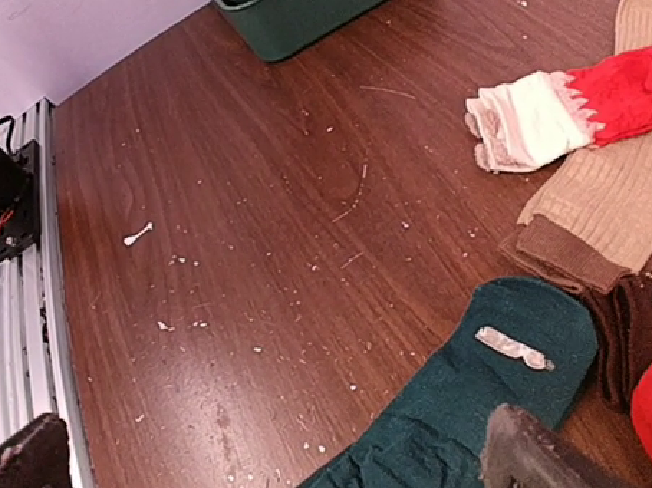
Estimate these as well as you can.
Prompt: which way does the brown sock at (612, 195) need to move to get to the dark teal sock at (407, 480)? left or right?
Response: left

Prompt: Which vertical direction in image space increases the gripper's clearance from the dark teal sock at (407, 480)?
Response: up

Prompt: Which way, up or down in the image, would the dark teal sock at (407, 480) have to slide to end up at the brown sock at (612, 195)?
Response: up

